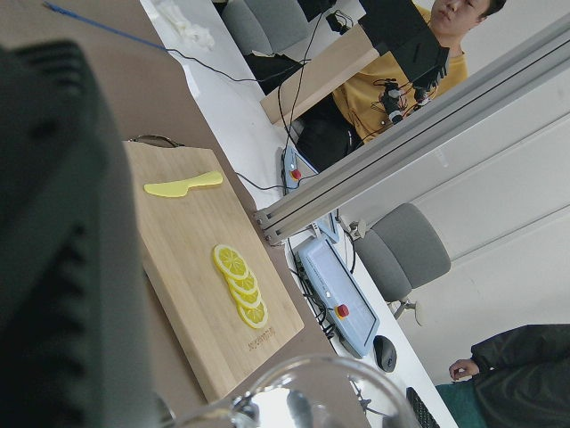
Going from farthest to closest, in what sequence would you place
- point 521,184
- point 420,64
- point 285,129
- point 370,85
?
point 521,184 → point 370,85 → point 285,129 → point 420,64

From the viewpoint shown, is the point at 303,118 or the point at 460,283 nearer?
the point at 303,118

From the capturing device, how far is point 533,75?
530mm

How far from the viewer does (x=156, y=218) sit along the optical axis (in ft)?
1.630

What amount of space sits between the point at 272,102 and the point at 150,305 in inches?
40.34

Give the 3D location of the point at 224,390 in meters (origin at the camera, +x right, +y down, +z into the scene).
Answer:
(-0.066, 0.193, 0.447)

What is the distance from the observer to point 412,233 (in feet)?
7.001

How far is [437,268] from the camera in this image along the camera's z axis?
2136mm

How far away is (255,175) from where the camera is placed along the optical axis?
1.062 meters

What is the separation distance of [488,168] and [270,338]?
2.117 metres

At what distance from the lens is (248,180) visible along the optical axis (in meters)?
1.015

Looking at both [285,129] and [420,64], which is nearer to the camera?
[420,64]

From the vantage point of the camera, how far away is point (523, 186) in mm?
2237

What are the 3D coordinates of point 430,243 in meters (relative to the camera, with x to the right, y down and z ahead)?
(0.744, 0.161, 2.120)

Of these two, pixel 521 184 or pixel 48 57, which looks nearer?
pixel 48 57

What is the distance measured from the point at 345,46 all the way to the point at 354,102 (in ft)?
1.317

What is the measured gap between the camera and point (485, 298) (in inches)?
93.81

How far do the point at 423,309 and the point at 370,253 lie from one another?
680 mm

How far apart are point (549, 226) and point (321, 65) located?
1.695 metres

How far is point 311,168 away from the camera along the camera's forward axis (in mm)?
1351

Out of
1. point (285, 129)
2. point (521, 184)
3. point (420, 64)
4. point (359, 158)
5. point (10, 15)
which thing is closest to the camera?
point (10, 15)

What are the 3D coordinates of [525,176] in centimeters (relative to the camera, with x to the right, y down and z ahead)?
(129.4, -19.3, 222.7)
